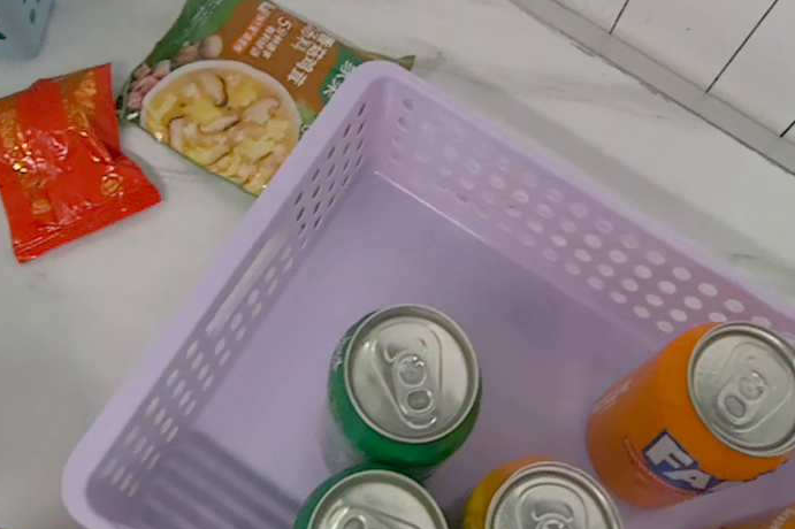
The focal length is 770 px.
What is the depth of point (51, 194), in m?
0.443
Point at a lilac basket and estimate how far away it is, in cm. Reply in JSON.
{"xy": [411, 209], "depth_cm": 47.1}
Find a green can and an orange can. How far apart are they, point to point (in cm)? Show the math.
Green can: at (403, 362), depth ≈ 31.8 cm
Orange can: at (702, 420), depth ≈ 31.6 cm
Difference in the image plane ≈ 12.4 cm
Depth difference = 31.8 - 31.6 = 0.2 cm
Straight-line distance = √(difference in the image plane² + depth difference²) = √(12.4² + 0.2²) = 12.4 cm
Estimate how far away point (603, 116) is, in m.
0.516
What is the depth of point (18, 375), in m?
0.416
